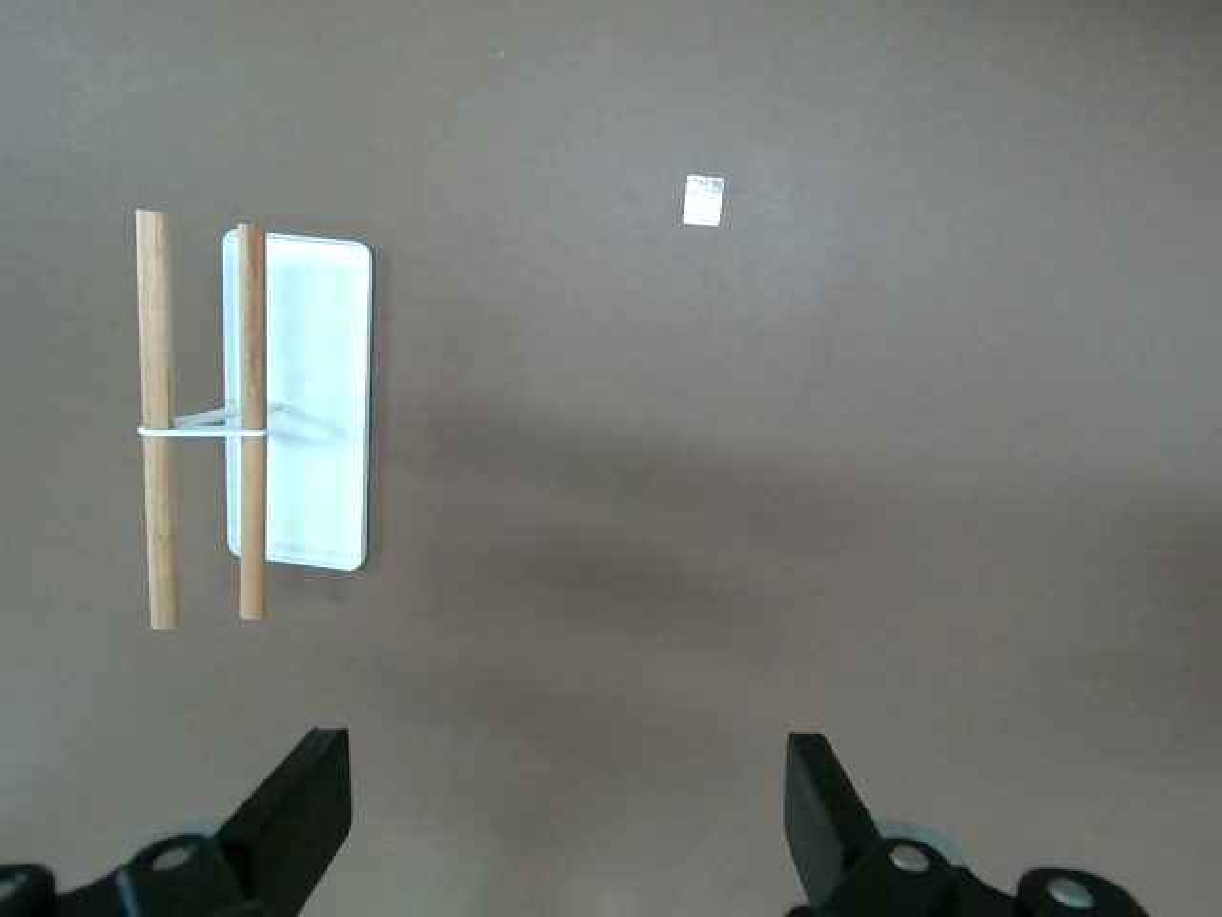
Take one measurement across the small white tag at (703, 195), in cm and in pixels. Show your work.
True size: about 3.0 cm
Edges: (700, 224), (706, 176)
Size in pixels = sqrt((706 - 700)^2 + (224 - 176)^2) = 48 px
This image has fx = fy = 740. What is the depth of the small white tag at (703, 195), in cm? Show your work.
Distance from the camera = focal length * true size / size in pixels = 740 * 3.0 / 48 = 46.2 cm
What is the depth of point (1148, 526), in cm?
50.5
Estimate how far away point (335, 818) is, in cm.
14.3
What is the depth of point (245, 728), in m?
0.603
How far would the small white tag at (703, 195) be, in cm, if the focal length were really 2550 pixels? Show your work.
Distance from the camera = focal length * true size / size in pixels = 2550 * 3.0 / 48 = 159.4 cm
